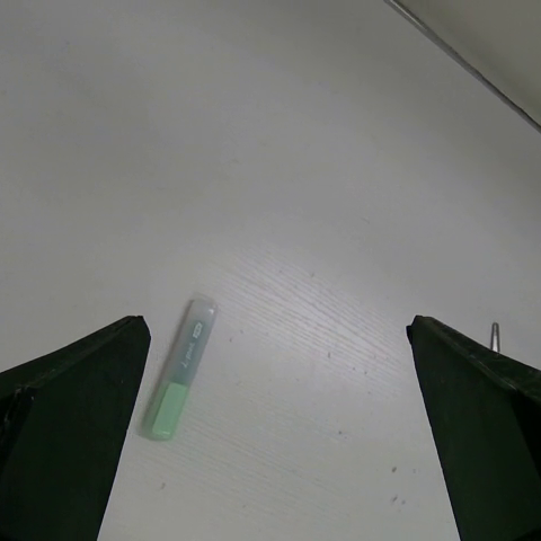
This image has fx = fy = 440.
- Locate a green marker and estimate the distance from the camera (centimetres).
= (x=180, y=370), 36.1 centimeters
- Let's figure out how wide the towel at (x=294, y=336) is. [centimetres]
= Not in frame
